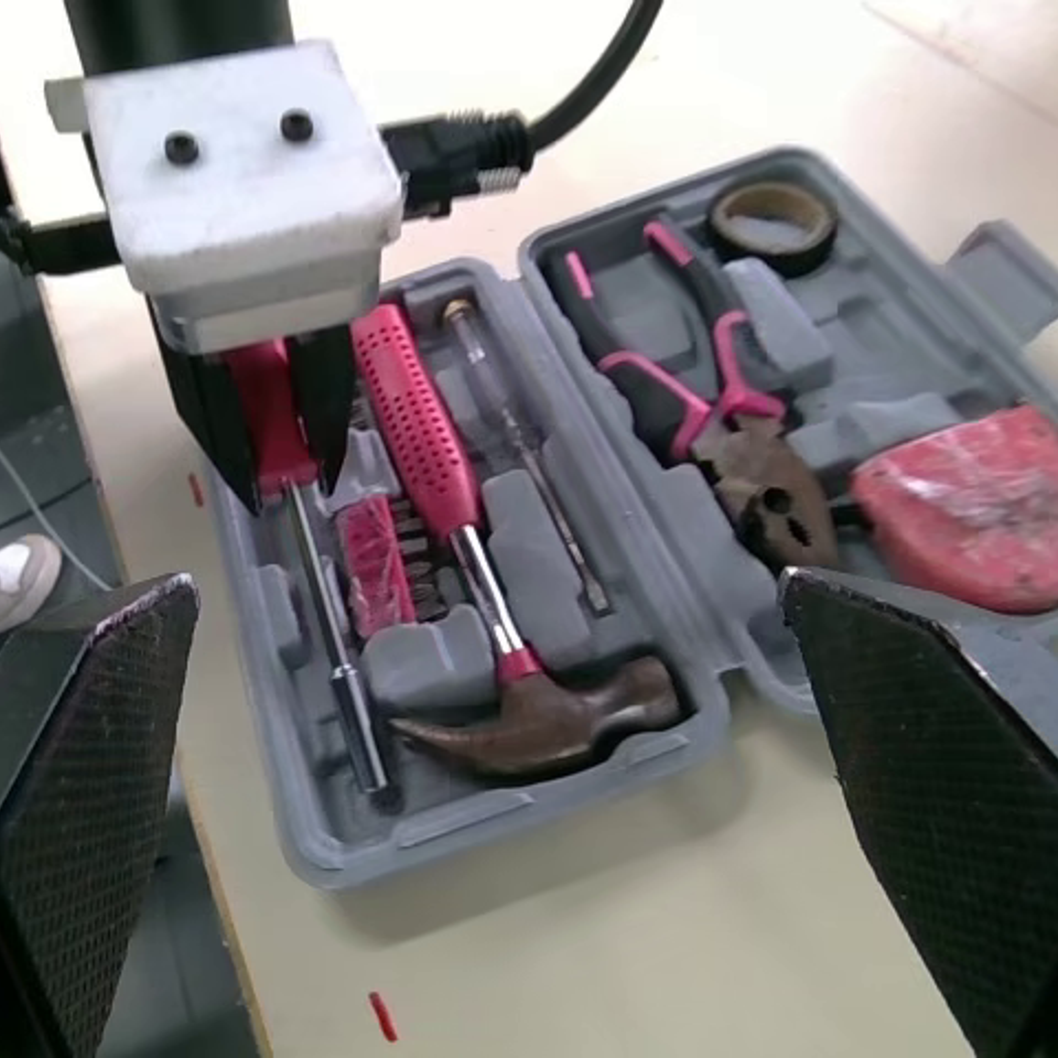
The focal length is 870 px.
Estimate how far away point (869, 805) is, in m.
0.085
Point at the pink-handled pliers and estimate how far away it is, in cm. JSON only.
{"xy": [702, 411], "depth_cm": 25.7}
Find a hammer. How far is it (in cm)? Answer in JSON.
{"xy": [534, 710], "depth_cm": 22.3}
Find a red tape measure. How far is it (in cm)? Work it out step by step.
Location: (988, 481)
Edges: (954, 427), (1035, 611)
Span in pixels = √((1035 - 954)² + (611 - 427)²) = 201 px
Physical span ≈ 5.2 cm
Depth = focal length × physical span / span in pixels = 870 × 5.2 / 201 = 22.5 cm
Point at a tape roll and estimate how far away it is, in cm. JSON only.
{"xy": [763, 221], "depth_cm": 30.8}
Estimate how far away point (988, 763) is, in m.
0.066
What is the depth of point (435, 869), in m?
0.227
